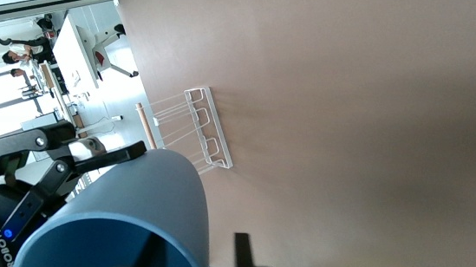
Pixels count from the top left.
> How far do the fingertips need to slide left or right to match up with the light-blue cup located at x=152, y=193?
That's 0.9 in left.
